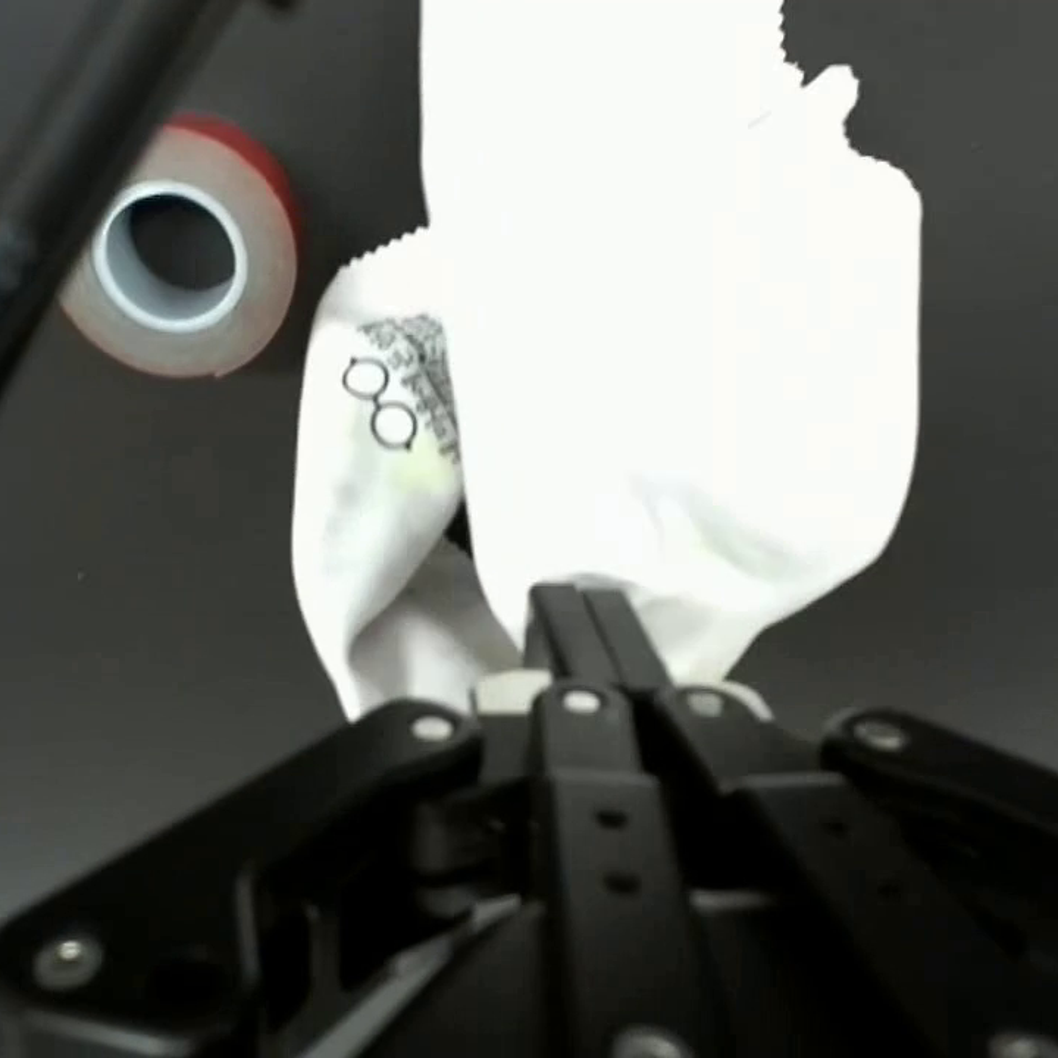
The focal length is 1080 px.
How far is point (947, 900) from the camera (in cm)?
8.8
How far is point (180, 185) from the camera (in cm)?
21.9
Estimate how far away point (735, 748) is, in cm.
11.7
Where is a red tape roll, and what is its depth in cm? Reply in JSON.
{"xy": [184, 332], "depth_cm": 23.4}
